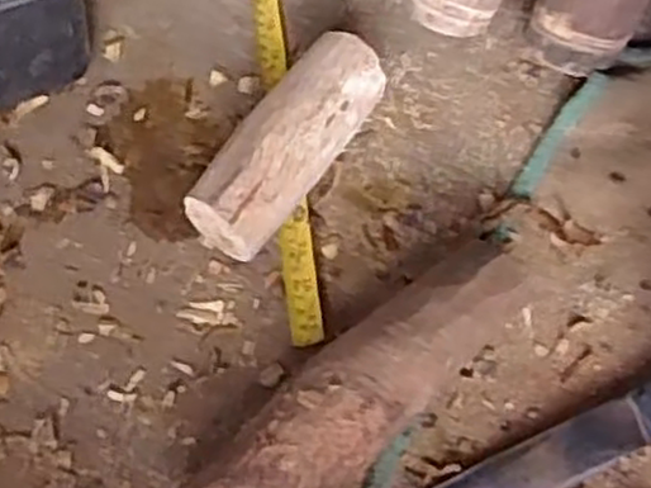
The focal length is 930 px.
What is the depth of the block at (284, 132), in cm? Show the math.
Endpoints: (364, 41), (205, 247)
Real span ~ 16.9 cm
Apparent span = sqrt((364 - 205)**2 + (247 - 41)**2) = 260 px
Depth = focal length * real span / apparent span = 930 * 16.9 / 260 = 60.4 cm
